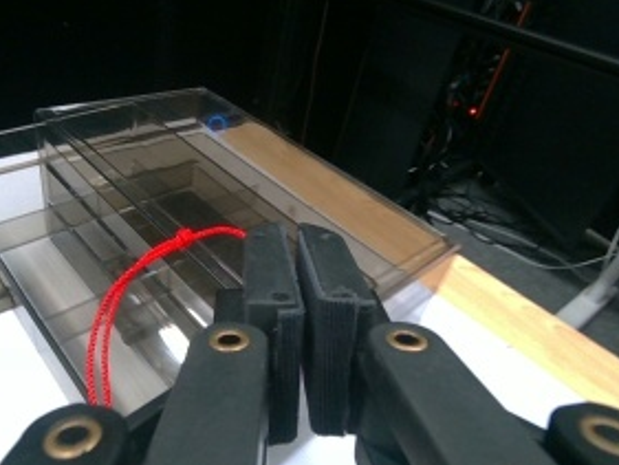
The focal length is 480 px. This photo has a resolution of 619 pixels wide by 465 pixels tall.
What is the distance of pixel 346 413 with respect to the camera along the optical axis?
0.08 meters

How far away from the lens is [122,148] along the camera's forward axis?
1.040ft

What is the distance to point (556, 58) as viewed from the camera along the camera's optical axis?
0.96 m

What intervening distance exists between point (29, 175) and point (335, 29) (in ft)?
4.05

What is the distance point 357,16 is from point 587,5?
746 mm

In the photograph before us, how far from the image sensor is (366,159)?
1666 millimetres

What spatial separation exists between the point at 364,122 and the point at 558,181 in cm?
68.3

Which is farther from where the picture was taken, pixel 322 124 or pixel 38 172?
pixel 322 124

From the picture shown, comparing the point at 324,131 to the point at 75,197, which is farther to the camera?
the point at 324,131

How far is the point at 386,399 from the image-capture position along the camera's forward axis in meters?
0.07

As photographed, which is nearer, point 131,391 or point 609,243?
point 131,391

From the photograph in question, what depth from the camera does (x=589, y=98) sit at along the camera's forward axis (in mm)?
1593

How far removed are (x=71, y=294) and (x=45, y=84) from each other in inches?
33.86

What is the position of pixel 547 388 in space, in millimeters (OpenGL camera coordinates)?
(158, -105, -341)

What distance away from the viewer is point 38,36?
0.91m

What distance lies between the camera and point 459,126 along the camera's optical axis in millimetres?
1869

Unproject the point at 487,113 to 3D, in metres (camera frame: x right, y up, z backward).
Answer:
(0.680, 0.460, -1.943)

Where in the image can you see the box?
[104, 177]
